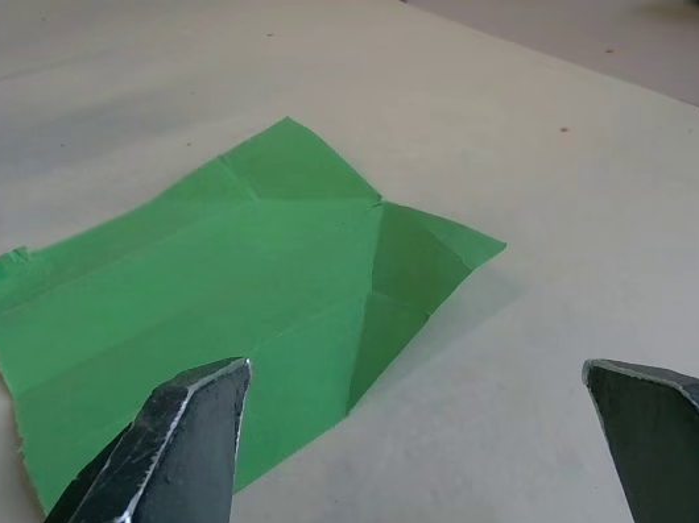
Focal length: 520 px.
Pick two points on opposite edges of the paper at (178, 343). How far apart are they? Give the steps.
True span ≈ 14.5 cm
Edge pixels: (17, 422), (441, 217)
Span in the image = √((441 - 17)² + (422 - 217)²) = 471 px
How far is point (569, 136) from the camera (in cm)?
20.6
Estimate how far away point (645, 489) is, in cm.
8.5
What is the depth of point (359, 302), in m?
0.166
